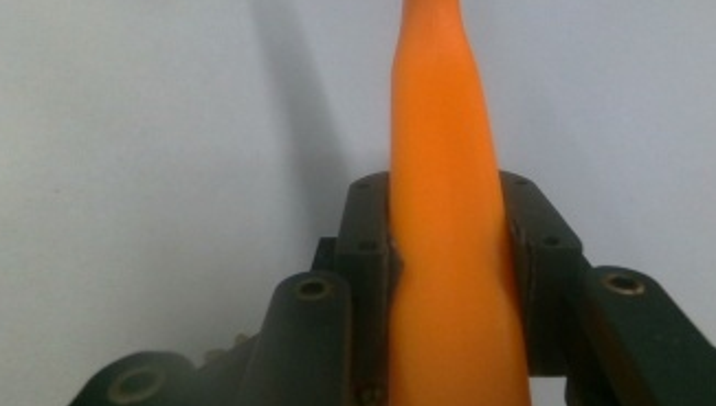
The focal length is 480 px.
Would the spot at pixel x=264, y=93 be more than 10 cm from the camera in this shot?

Yes

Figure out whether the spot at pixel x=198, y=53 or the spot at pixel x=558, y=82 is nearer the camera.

The spot at pixel x=198, y=53

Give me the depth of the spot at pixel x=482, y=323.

7.4 cm

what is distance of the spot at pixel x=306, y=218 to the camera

15.8 cm

